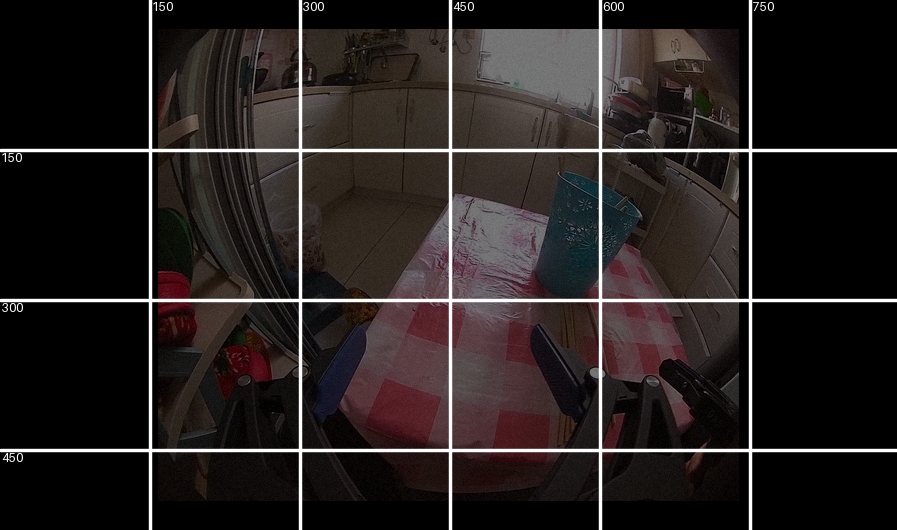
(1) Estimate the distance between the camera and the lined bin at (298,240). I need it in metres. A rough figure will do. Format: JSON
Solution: {"answer_m": 0.69}
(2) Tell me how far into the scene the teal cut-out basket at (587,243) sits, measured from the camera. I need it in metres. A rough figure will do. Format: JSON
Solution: {"answer_m": 0.24}
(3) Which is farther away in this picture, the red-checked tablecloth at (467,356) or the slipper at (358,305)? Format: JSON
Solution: {"answer": "slipper"}
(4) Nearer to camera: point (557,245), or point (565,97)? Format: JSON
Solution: {"answer": "point (557,245)"}
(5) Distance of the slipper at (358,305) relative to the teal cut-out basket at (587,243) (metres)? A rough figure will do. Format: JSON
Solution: {"answer_m": 0.61}
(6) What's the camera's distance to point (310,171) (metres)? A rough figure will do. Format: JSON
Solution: {"answer_m": 0.94}
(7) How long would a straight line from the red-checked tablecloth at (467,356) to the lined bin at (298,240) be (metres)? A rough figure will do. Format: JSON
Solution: {"answer_m": 0.76}
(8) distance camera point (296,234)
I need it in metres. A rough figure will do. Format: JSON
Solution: {"answer_m": 0.67}
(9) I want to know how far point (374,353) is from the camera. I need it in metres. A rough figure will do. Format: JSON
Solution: {"answer_m": 0.20}
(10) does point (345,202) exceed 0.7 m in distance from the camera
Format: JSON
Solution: {"answer": true}
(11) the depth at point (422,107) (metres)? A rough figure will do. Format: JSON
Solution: {"answer_m": 1.00}
